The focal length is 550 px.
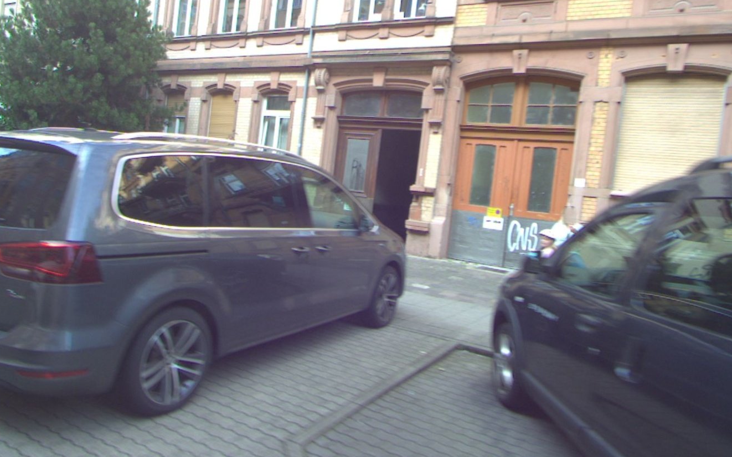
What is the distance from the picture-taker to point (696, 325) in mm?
2091

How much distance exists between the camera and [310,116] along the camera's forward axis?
1350 centimetres

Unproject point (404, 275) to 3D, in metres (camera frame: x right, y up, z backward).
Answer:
(0.42, -0.51, -6.19)

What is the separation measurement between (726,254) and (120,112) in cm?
1409

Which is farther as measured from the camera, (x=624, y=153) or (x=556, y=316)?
(x=624, y=153)

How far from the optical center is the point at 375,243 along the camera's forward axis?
5.44 meters

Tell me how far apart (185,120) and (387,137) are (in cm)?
599

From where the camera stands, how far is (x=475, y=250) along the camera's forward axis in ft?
39.1

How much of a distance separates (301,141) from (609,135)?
277 inches

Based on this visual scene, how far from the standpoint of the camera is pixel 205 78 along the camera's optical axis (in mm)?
15440

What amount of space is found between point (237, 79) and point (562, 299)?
1319cm

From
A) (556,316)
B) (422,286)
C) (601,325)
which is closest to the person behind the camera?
(601,325)

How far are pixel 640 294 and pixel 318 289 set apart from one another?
2.61 m

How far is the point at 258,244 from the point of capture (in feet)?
12.6

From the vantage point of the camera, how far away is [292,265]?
167 inches

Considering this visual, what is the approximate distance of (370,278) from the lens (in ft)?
17.8

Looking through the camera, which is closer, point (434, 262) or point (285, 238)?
point (285, 238)

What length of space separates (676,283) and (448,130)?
962 centimetres

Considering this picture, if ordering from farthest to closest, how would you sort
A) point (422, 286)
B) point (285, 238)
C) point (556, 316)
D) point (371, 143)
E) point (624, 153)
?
point (371, 143)
point (624, 153)
point (422, 286)
point (285, 238)
point (556, 316)

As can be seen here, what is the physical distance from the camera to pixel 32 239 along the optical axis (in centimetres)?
273

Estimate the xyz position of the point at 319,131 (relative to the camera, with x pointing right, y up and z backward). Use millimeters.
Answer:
(-1165, 2303, -13408)

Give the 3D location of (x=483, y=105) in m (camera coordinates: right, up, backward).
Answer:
(2.52, 2.57, -11.86)
